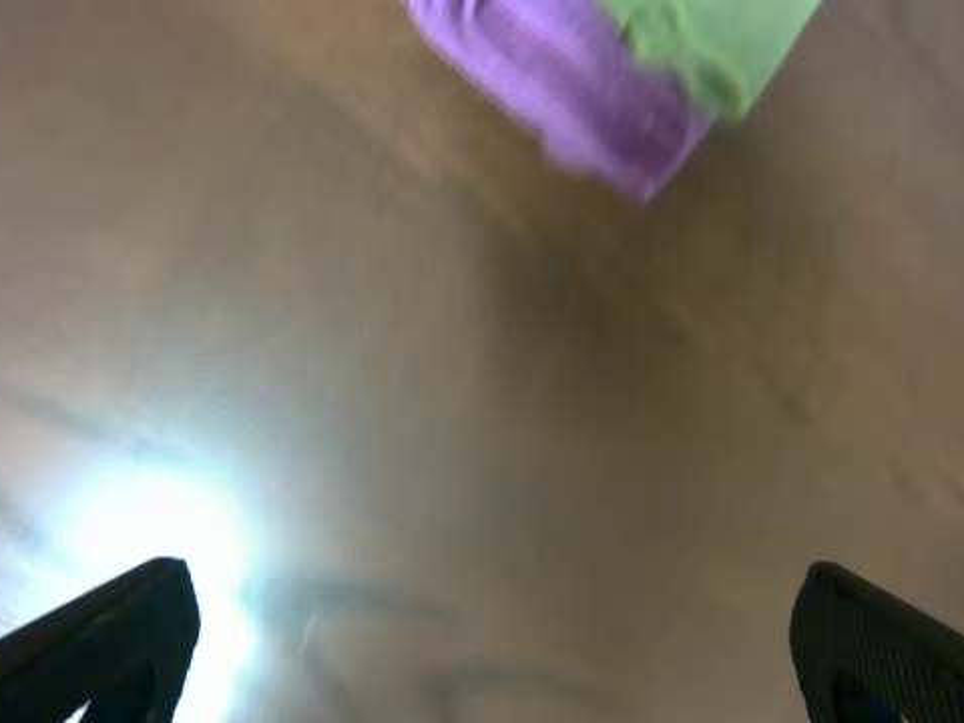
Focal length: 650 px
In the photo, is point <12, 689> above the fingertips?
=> No.
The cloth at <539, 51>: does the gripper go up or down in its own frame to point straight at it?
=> Up.
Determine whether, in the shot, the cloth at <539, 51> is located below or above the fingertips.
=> Above.
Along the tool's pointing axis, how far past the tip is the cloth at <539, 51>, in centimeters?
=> 24.2 centimeters.
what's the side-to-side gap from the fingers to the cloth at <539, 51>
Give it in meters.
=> Right by 0.022 meters.
